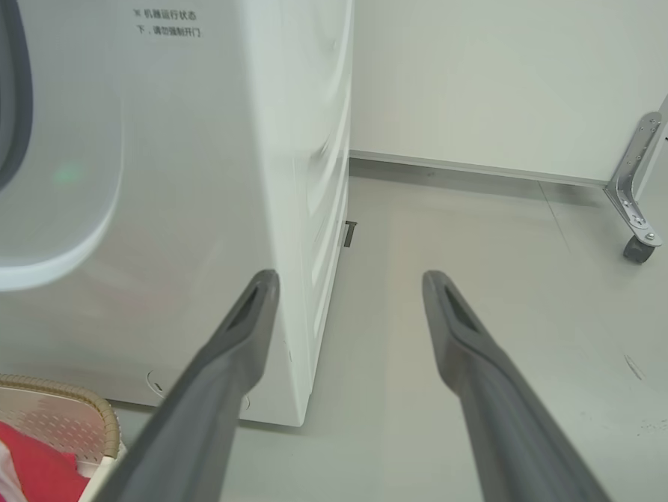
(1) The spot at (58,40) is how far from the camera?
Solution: approximately 17.3 cm
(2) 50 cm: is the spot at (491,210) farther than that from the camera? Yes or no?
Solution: yes
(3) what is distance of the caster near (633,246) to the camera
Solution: approximately 66.1 cm
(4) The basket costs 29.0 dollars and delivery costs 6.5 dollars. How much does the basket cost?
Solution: 29.0 dollars
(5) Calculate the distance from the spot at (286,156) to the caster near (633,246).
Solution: approximately 72.1 cm
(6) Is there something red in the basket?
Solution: Yes, red fabric.
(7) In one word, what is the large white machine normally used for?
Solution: Laundry
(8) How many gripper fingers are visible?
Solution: Two gripper fingers are visible.
